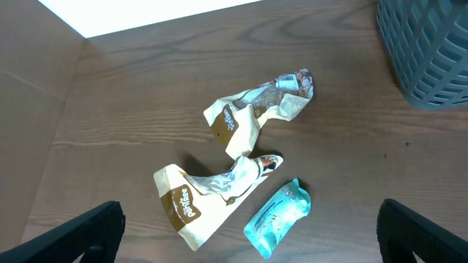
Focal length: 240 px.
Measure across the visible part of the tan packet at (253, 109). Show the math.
Actual size ≈ 22.4 cm
Opposite edges: (217, 139), (305, 68)
Size in the image = √((305 − 217)² + (139 − 68)²) = 113 px
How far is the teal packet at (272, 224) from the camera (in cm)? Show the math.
Actual size ≈ 11.3 cm
Opposite edges: (254, 245), (303, 190)
Size in the image = √((303 − 254)² + (245 − 190)²) = 74 px
Depth = focal length × actual size / size in the image = 240 × 11.3 / 74 = 36.6 cm
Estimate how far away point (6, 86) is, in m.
0.540
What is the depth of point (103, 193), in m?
0.521
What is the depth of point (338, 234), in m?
0.365
